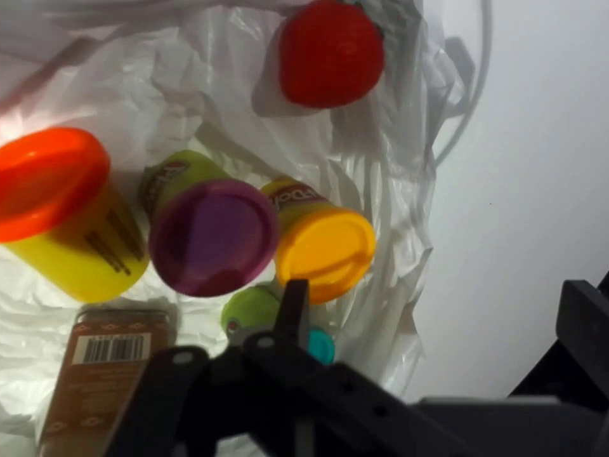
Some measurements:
If you spun the picture half a turn, which of the yellow-orange lid @ (325, 252) or the teal lid @ (325, 348) would sit higher in the frame?

The teal lid.

Which of the teal lid @ (325, 348) or the yellow-orange lid @ (325, 252) would a wiper moving downward from the image's top border reach sooner?

The yellow-orange lid.

Once the image is turned upside down by a half-turn rotation, is the purple lid @ (215, 227) on the right or left of the orange-red lid @ (32, 183)?

Left.

Panning which way, left or right, would be sensible if you want the orange-red lid @ (32, 183) centred in the shot?

Left.

